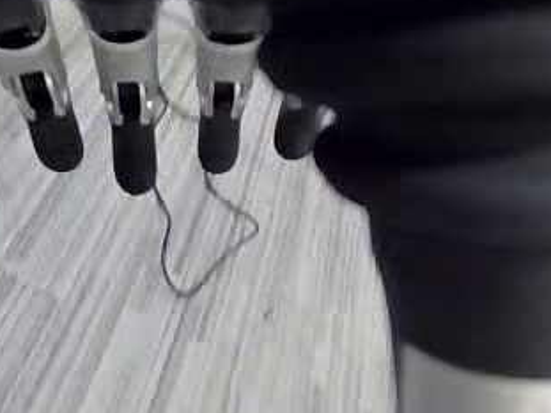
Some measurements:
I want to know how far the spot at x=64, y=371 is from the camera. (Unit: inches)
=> 22.9 inches
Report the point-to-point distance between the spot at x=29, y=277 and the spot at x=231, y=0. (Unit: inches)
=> 23.7 inches
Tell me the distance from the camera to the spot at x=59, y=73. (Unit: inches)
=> 5.3 inches
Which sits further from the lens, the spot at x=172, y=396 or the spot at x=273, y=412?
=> the spot at x=273, y=412
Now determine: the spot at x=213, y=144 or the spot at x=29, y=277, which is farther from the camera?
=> the spot at x=29, y=277
